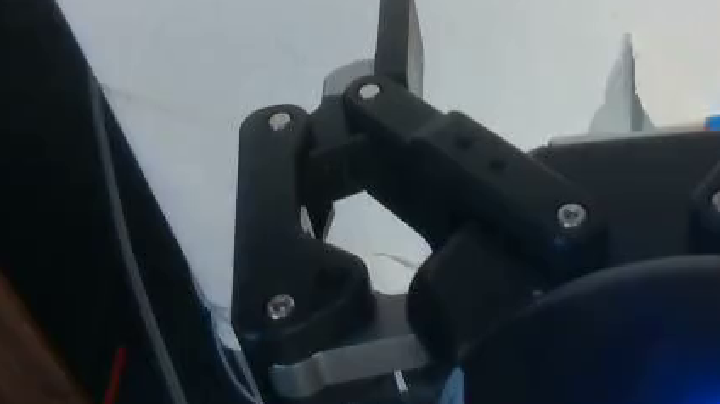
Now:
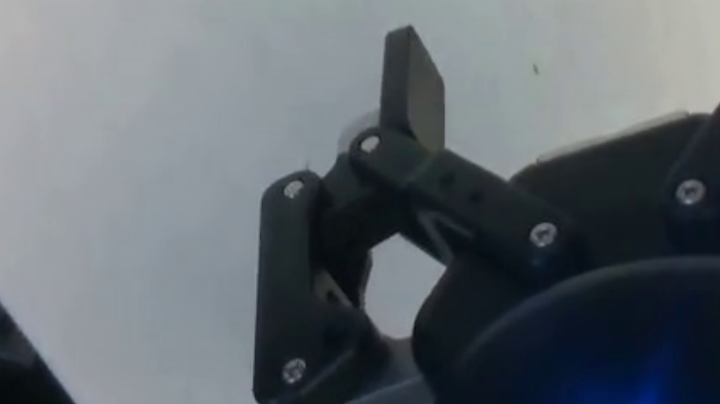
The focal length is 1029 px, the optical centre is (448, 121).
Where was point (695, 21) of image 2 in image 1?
out of view
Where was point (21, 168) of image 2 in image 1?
out of view
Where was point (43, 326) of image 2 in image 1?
out of view
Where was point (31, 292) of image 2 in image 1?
out of view
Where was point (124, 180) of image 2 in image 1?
out of view
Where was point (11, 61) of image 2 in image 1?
out of view
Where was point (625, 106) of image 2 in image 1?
out of view
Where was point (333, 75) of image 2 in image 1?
out of view
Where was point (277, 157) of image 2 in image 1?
out of view
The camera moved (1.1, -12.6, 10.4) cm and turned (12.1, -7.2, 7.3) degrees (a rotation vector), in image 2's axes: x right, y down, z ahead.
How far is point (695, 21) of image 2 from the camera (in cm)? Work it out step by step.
In image 1: out of view, so can't triangulate
Estimated depth: about 41.3 cm
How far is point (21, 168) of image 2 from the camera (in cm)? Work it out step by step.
In image 1: out of view, so can't triangulate
Estimated depth: about 47.3 cm
